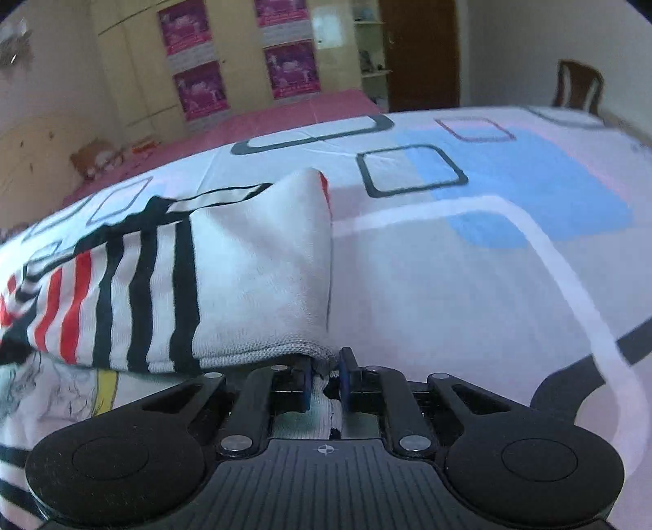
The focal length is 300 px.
distance the pink bed @ [265, 118] and the bedsheet @ [469, 261]
Give it in centimetres. No need to be exact.

Roughly 161 cm in a straight line.

I want to know how far the spot at pixel [414, 159] is from the spot at pixel [448, 425]. Give it in centimetres. No need to be exact.

It's about 33 cm.

Estimate the distance from the camera to the spot at pixel [448, 425]. Give it in centimetres. No need to be exact.

The depth is 7 cm.

Taking 11 cm as the threshold, is the bedsheet @ [469, 261] beyond it from the camera?

yep

What's the camera's distance to the pink bed @ [265, 118]? Give it in centimetres. No need to be exact.

148 cm, roughly.

